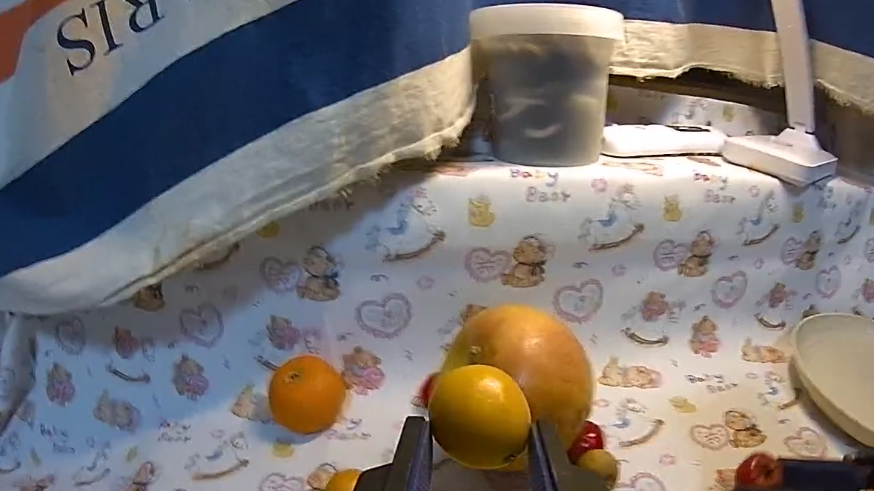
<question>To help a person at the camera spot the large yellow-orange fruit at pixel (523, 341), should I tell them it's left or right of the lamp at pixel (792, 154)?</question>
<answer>left</answer>
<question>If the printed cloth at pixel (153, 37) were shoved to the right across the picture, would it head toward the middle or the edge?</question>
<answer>the middle</answer>
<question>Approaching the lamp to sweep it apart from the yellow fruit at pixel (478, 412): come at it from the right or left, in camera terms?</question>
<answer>left</answer>
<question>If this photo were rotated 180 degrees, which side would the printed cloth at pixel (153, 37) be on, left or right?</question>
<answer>right</answer>
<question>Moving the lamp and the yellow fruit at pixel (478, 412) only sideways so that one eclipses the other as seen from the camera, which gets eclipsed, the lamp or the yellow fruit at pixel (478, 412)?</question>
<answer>the lamp</answer>
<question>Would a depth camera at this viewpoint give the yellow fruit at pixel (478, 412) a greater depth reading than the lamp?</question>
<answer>no</answer>
